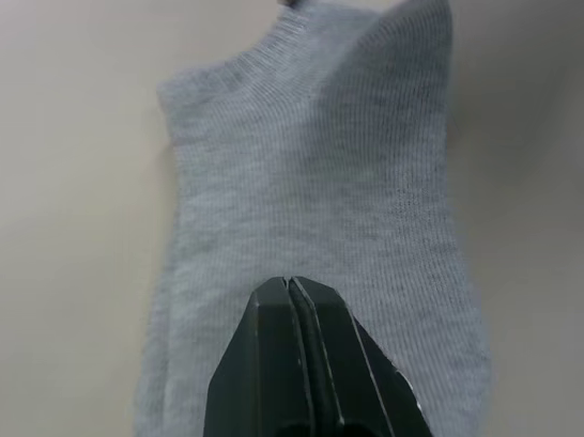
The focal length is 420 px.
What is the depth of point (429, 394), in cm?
8.7
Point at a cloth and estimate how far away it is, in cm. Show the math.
Position in the image: (309, 138)
Edge pixels: (166, 266), (453, 234)
Span in the image = √((453 − 166)² + (266 − 234)²) = 289 px
Actual span ≈ 7.2 cm
Distance = focal length × actual span / span in the image = 420 × 7.2 / 289 = 10.5 cm
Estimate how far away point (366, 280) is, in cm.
9.8
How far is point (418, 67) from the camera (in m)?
0.11
